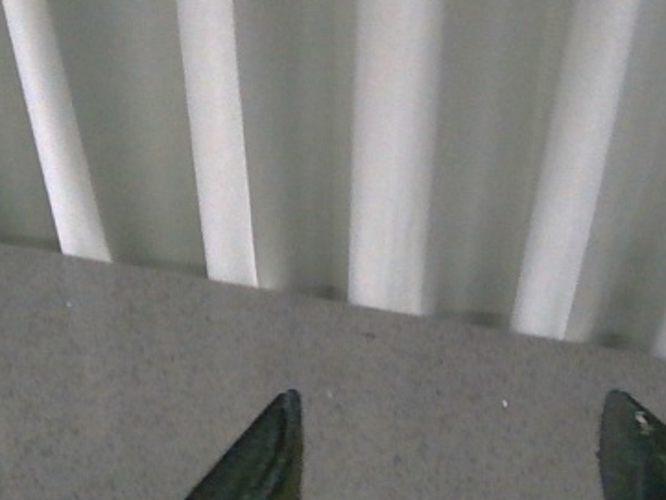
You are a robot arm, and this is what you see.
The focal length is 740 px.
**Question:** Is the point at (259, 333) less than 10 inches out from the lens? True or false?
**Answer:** false

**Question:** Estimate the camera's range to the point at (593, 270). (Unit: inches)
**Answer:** around 23.6 inches

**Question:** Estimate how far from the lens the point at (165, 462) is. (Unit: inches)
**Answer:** around 21.3 inches

